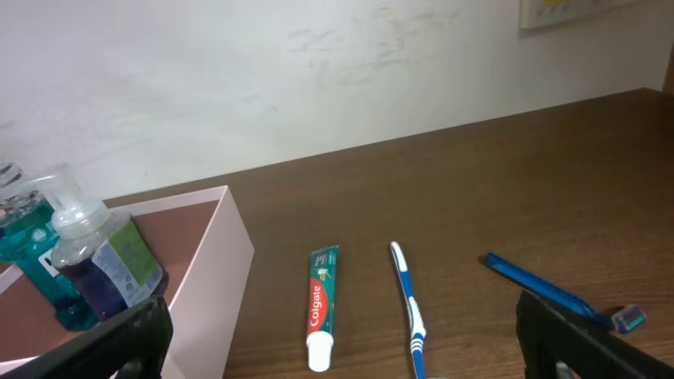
### In end-effector terms, how much left/right and up/down until the tool tip points at the slim blue-and-white toothbrush at (x=417, y=330)? In cm, please. Just the number. Use signs: + is right and up.
(6.3, -13.5)

### Current distance from fingertips to the teal-and-red toothpaste tube at (x=323, y=257)? In cm, please. Just the number.
26.5

### What's the horizontal offset of the bottle at (x=103, y=258) from the tool tip in this view? In cm, please. Just the number. Positive means right.
-21.0

